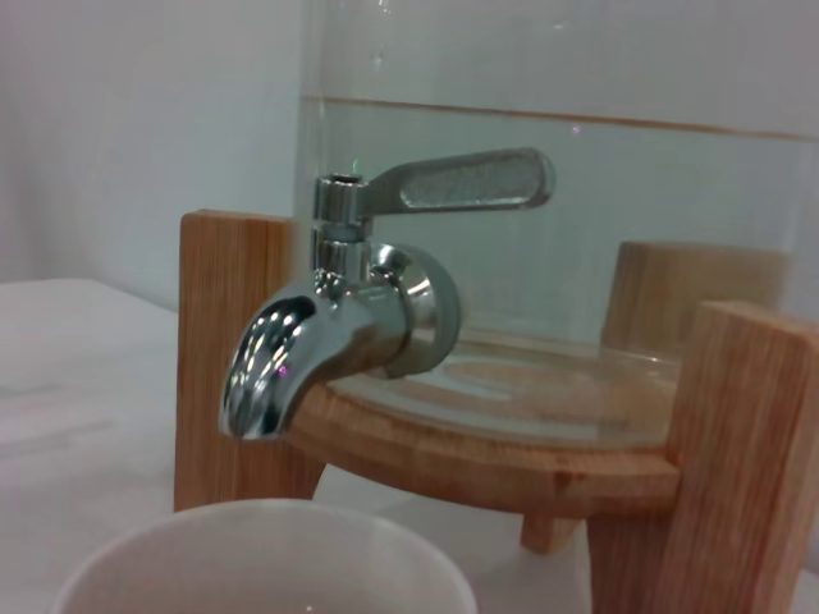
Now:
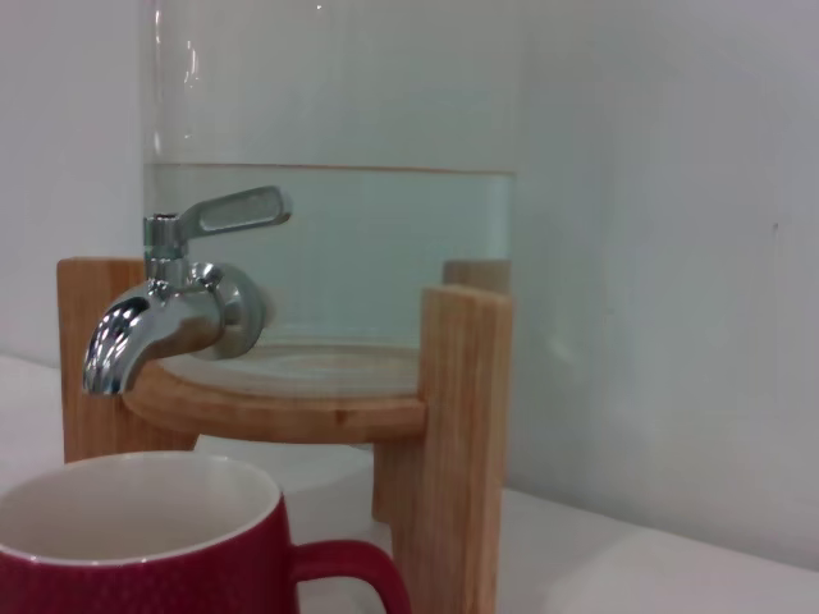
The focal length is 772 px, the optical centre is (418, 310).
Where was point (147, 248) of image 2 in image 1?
[318, 224]
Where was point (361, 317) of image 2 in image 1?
[594, 336]
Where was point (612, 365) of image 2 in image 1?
out of view
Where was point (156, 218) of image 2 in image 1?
[334, 181]
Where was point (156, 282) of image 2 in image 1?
[326, 274]
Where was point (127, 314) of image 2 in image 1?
[288, 319]
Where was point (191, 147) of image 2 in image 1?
[377, 78]
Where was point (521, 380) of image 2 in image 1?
hidden
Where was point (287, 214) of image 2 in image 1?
[547, 194]
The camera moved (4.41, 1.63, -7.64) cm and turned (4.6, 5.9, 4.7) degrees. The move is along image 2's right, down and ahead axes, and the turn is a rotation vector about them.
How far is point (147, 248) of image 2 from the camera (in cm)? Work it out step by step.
In image 1: (318, 224)
Lens distortion: small
Without the rotation = (318, 224) rotated by (-4.6, -5.9, -4.7) degrees = (232, 297)
Parallax in x = 232 − 147 = 85 px
Pixels from centre = 232 − 418 = -186 px
Depth = (focal length × move right − pixels from centre × move ahead) ÷ parallax = (772 × 4.41 − (-186) × (-7.64)) ÷ 85 = (3404.52 − 1421.04) ÷ 85 = 1983.48 ÷ 85 = 23.3 cm
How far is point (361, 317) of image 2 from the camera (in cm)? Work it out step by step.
In image 1: (594, 336)
Lens distortion: small
Without the rotation = (594, 336) rotated by (-4.6, -5.9, -4.7) degrees = (517, 386)
Parallax in x = 517 − 361 = 156 px
Pixels from centre = 517 − 418 = 99 px
Depth = (focal length × move right − pixels from centre × move ahead) ÷ parallax = (772 × 4.41 − 99 × (-7.64)) ÷ 156 = (3404.52 − (-756.36)) ÷ 156 = 4160.88 ÷ 156 = 26.7 cm
